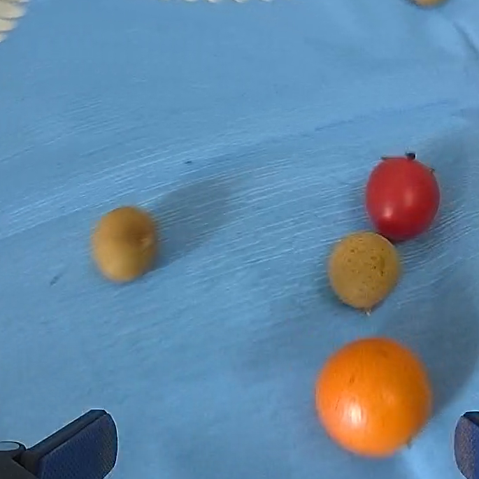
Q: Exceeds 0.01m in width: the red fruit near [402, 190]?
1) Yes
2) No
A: 1)
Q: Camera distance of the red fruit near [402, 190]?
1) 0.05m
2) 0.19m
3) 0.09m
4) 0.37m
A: 2)
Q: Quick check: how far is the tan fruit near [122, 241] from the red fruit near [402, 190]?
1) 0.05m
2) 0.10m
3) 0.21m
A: 2)
